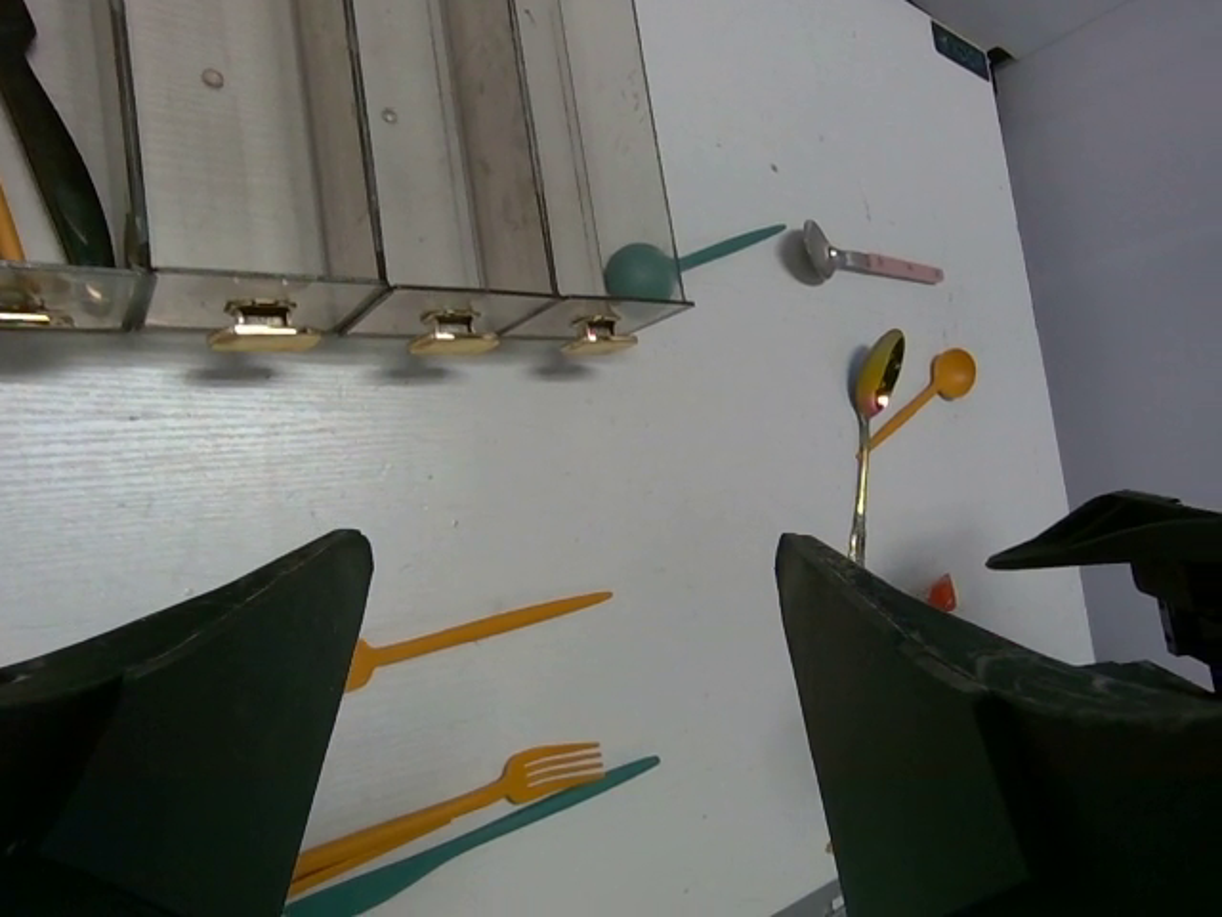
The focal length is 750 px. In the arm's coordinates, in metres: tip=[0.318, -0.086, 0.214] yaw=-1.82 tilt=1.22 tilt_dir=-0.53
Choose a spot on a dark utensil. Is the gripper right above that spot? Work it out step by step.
Dark utensil: pixel (48, 153)
Going straight down, the gripper lands at: (290, 598)
Error right in the image ≈ -0.105 m
Error up in the image ≈ 0.155 m
Image right, in the arm's axes = (cos(yaw), sin(yaw)) = (cos(-1.82), sin(-1.82)) = (-0.247, -0.969)
Image up, in the arm's axes = (-sin(yaw), cos(yaw)) = (0.969, -0.247)
Move = error right × image right + error up × image up = -0.105 × (-0.247, -0.969) + 0.155 × (0.969, -0.247) = (0.176, 0.063) m
Goal = tip + move = (0.318, -0.086) + (0.176, 0.063) = (0.494, -0.023) m
Length of the move = √(0.176² + 0.063²) = 0.187 m
Lined up (within 0.02 m)? 0.187 ≥ 0.02, so no
